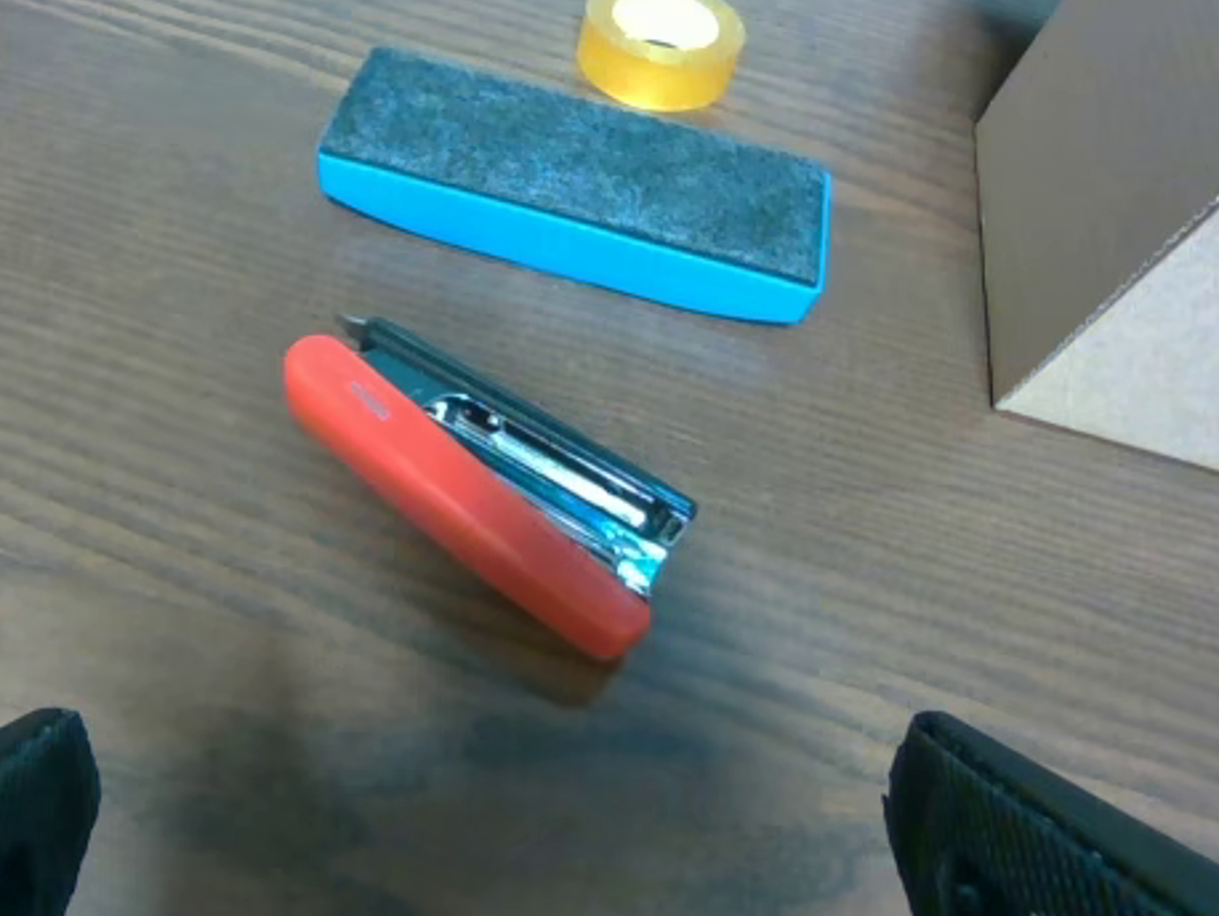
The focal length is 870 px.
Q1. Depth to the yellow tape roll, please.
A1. 0.301 meters

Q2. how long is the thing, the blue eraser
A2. 0.143 meters

